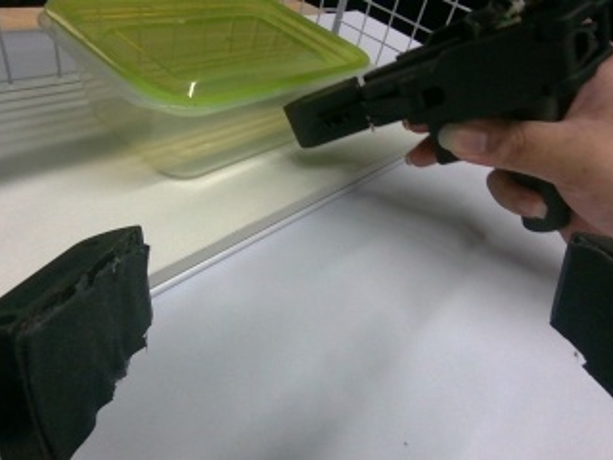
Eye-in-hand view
Estimate the camera's range to point (215, 58).
(1) 5.3 inches
(2) 11.6 inches
2
Need depth of point (497, 282) from the camera.
(1) 9.2 inches
(2) 13.1 inches
1
How far is point (110, 119) from me, looking through this camera?
(1) 8.4 inches
(2) 36.2 inches
(3) 17.5 inches
(4) 75.1 inches
1
Based on this photo, what's the distance between point (238, 129) and point (135, 390)?
(1) 5.5 inches
(2) 10.9 inches
1
For this image, determine the depth of point (244, 296).
(1) 37.6 inches
(2) 7.3 inches
(3) 21.8 inches
(4) 12.6 inches
2
I'd like the distance from the camera to point (135, 390).
(1) 9.9 inches
(2) 5.7 inches
2
How far does the camera sit from point (186, 64)?
(1) 32.7 inches
(2) 11.3 inches
(3) 55.6 inches
(4) 19.3 inches
2
Point (244, 296) and point (497, 282): distance?
(1) 5.7 inches
(2) 11.9 inches
1
